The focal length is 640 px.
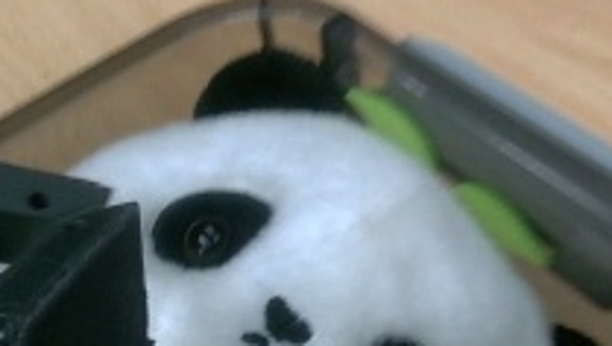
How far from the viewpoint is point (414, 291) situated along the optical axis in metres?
0.120

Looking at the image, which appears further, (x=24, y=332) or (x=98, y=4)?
(x=98, y=4)

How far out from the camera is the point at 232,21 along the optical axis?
174mm

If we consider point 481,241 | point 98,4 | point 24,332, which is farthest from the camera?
point 98,4

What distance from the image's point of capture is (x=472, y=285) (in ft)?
0.410

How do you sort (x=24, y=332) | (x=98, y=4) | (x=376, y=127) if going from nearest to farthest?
1. (x=24, y=332)
2. (x=376, y=127)
3. (x=98, y=4)

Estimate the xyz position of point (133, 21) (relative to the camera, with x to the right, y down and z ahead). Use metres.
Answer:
(-0.106, -0.092, 0.401)

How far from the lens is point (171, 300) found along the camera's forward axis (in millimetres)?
117

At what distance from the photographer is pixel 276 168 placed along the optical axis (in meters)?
0.137

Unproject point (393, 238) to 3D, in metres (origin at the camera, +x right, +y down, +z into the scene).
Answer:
(0.017, 0.013, 0.123)

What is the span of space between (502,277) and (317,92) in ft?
0.221

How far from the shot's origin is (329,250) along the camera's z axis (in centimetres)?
11.9

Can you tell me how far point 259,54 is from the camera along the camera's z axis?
0.577 ft

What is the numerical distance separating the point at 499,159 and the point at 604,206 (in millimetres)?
24

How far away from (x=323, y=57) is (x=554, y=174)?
68 mm

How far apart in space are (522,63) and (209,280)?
25.7 cm

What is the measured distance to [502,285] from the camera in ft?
0.422

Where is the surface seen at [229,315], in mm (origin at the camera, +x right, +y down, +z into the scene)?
(-14, 26, 113)

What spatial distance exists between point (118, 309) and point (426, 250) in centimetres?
6.3

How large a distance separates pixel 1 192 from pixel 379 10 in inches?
11.95

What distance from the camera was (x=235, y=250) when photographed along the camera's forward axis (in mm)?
122

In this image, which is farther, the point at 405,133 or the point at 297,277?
the point at 405,133

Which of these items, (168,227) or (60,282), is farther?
(168,227)
